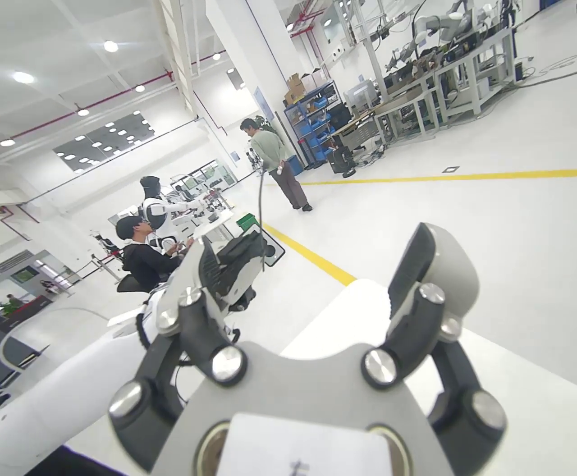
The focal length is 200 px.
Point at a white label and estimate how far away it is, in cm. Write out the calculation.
Location: (261, 445)
Endpoints: (225, 444), (387, 444)
Size in the image = 387 - 225 = 162 px
True size ~ 3.5 cm
Distance from the camera = focal length * true size / size in the image = 200 * 3.5 / 162 = 4.3 cm
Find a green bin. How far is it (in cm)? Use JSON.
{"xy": [249, 218], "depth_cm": 258.1}
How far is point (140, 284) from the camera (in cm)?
176.3
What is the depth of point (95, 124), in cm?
510.6
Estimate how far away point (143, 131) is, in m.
5.582
